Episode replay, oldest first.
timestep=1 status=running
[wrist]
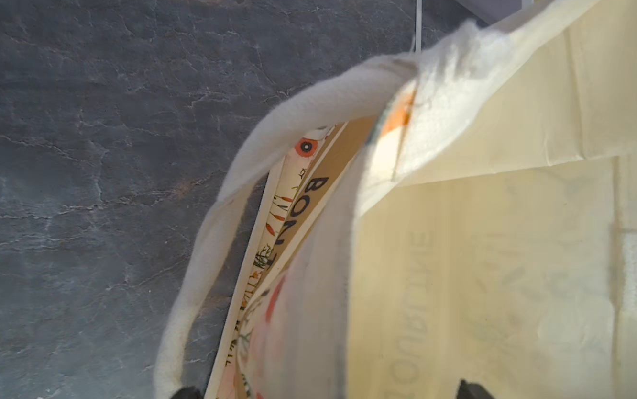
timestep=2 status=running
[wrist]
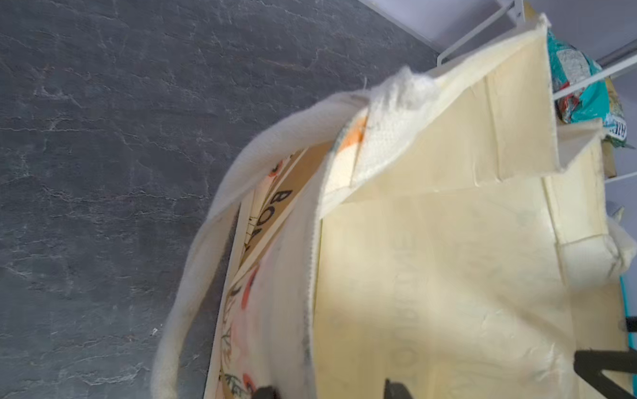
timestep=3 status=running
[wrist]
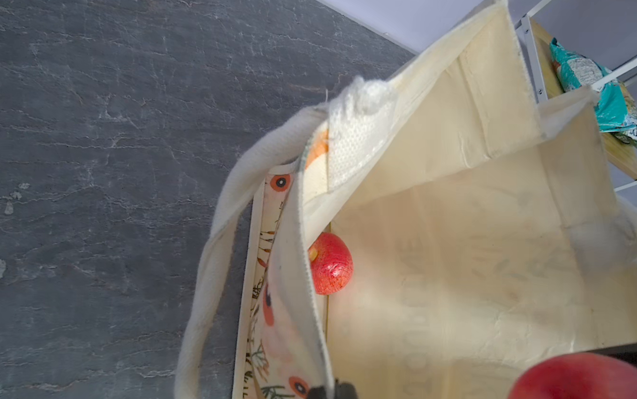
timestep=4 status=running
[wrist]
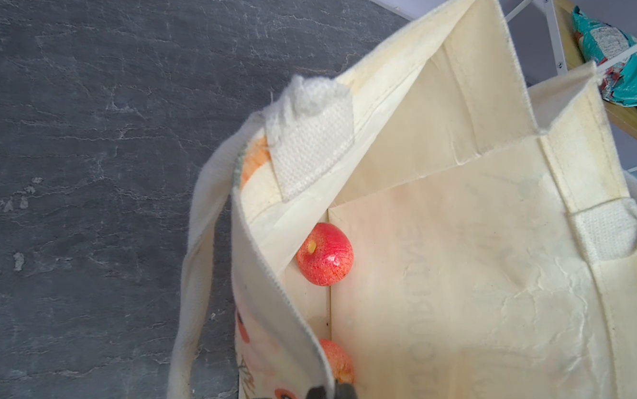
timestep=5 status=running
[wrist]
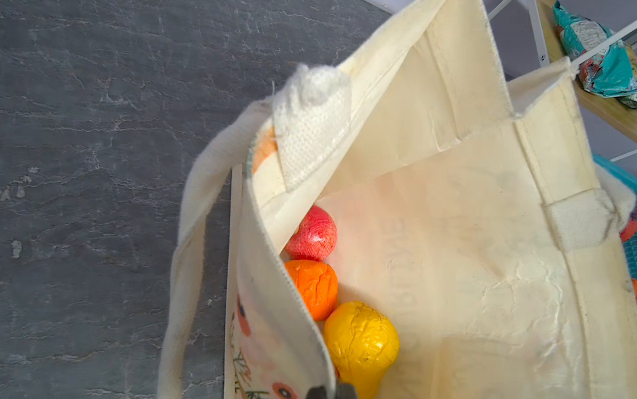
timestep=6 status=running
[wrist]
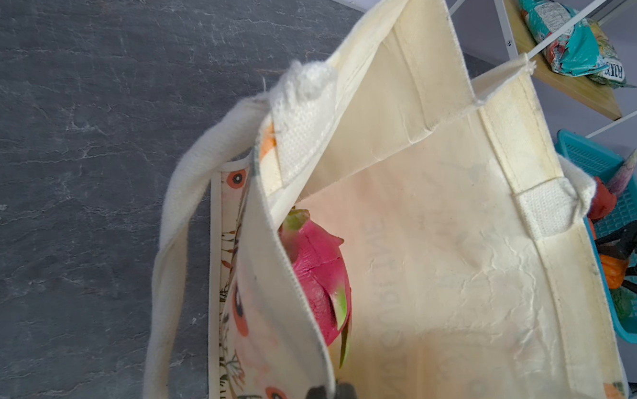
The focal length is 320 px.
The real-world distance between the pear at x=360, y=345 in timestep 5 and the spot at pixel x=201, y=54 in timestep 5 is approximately 368 mm.
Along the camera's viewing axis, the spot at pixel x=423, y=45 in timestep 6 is 171 mm out.
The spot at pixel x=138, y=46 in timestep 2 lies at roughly 355 mm from the camera.
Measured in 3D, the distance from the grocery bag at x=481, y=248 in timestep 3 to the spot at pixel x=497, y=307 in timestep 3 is 49 mm.
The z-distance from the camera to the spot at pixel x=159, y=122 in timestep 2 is 345 mm.
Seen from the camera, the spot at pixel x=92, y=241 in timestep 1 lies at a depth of 250 mm.
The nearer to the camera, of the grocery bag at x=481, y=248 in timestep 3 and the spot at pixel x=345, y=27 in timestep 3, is the grocery bag at x=481, y=248 in timestep 3.
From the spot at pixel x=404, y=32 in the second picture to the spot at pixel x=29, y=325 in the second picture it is 663 mm.
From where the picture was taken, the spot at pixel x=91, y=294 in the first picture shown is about 243 mm away.
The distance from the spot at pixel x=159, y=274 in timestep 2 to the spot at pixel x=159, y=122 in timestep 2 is 147 mm.
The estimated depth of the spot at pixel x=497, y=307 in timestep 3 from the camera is 270 mm.
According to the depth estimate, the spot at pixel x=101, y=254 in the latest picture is 309 mm from the camera.
